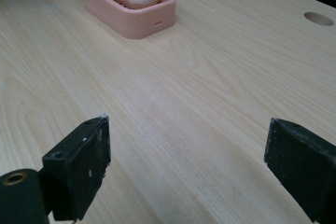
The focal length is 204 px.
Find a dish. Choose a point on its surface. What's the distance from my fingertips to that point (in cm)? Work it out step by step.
Where the fingertips would meet: at (183, 123), depth ≈ 11.2 cm
Dish: at (133, 18), depth ≈ 23.2 cm
Forward = object depth - fingertip depth = 23.2 - 11.2 = 12.0 cm
Right of the fingertips ≈ -4.8 cm
Down from the fingertips ≈ -11.4 cm
Straight-line distance = √(forward² + right² + down²) = √(12.0² + (-4.8)² + (-11.4)²) = 17.2 cm
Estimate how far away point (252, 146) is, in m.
0.17
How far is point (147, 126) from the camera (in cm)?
16.9
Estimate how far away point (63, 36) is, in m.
0.24
